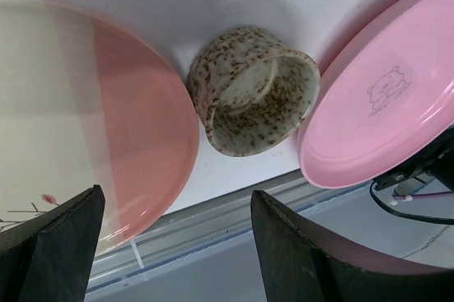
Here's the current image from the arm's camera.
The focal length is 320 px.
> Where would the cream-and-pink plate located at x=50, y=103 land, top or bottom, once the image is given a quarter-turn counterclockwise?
Bottom.
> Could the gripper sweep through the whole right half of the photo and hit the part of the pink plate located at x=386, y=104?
Yes.
